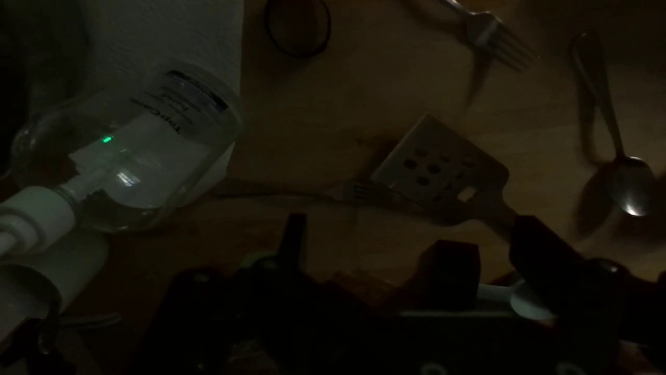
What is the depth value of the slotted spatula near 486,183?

0.397 meters

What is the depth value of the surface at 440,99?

0.365 meters

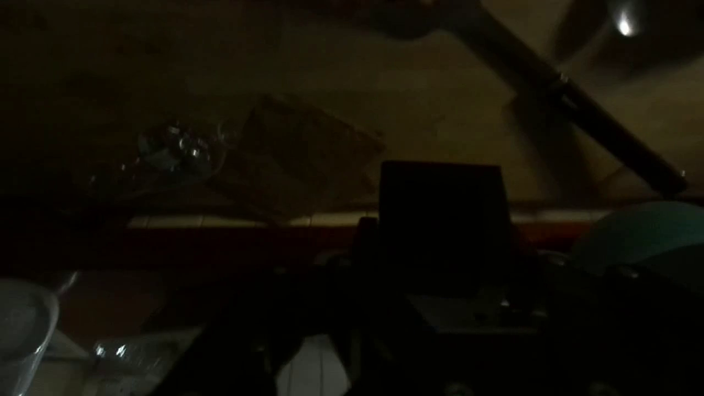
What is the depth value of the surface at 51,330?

0.379 meters

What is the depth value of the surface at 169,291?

0.409 meters

